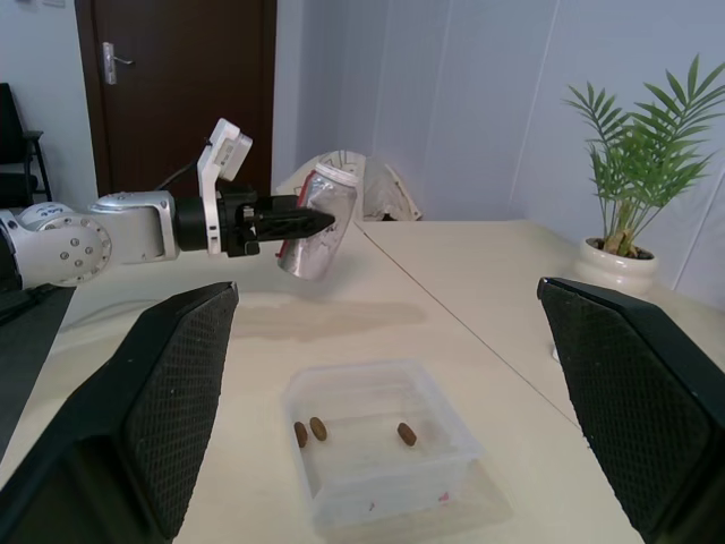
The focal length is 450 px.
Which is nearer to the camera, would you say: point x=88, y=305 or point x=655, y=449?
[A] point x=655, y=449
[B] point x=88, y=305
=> A
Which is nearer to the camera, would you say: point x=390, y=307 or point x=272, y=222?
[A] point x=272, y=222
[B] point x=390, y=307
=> A
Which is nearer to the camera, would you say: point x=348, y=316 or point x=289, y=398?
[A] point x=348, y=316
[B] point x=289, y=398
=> B
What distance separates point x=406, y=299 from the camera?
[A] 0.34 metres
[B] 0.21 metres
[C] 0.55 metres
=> C
